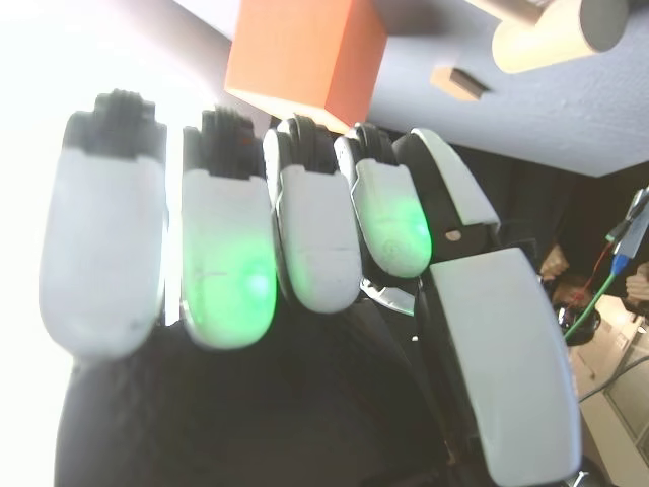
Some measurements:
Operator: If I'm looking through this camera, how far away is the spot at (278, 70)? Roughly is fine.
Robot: Looks like 0.25 meters.
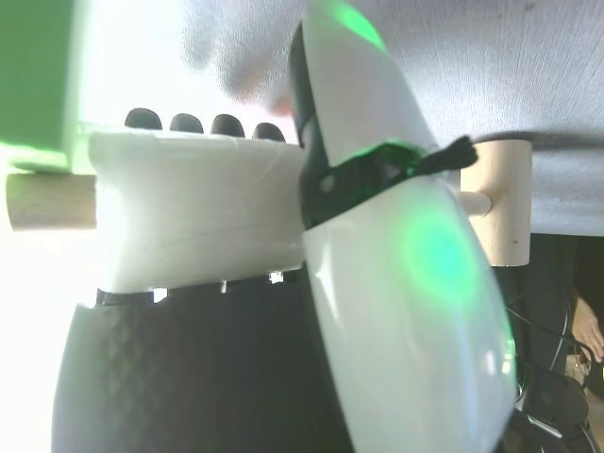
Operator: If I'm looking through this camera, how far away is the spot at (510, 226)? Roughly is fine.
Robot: Looks like 0.15 meters.
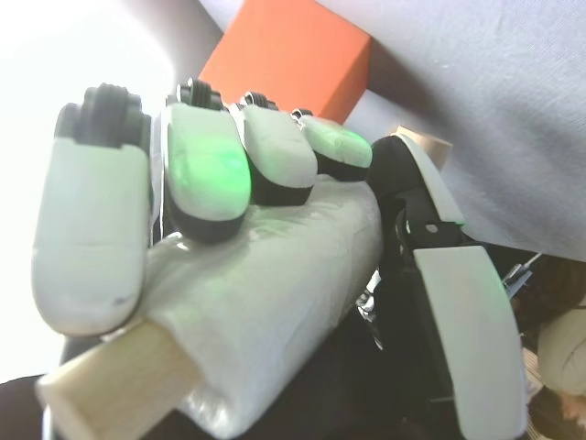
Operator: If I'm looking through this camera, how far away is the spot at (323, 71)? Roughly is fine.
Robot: Looks like 0.20 meters.
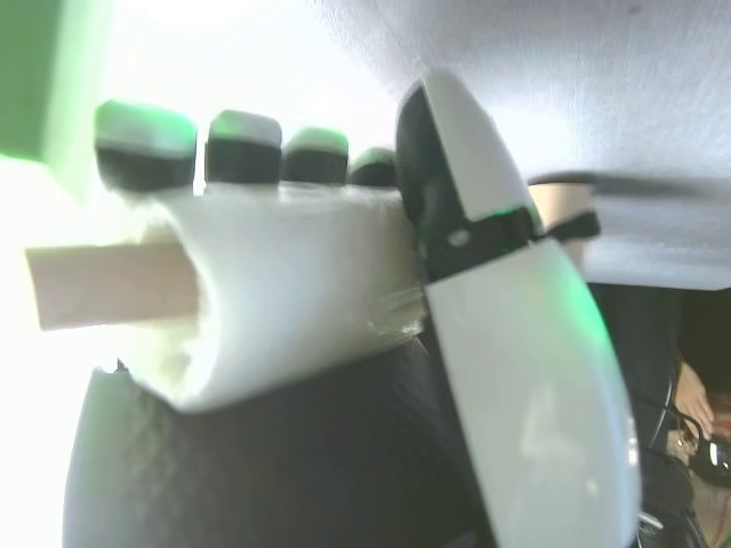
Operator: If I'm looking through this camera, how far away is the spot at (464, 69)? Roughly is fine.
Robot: Looks like 0.11 meters.
